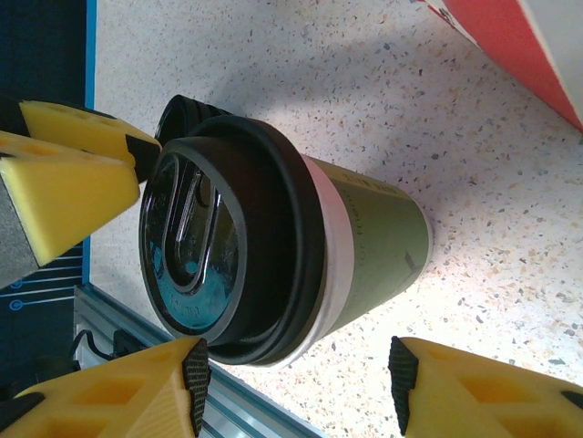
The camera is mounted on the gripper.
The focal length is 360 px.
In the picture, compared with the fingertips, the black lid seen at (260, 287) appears higher.
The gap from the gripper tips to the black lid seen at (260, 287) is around 0.021 metres.
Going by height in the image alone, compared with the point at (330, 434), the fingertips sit higher.
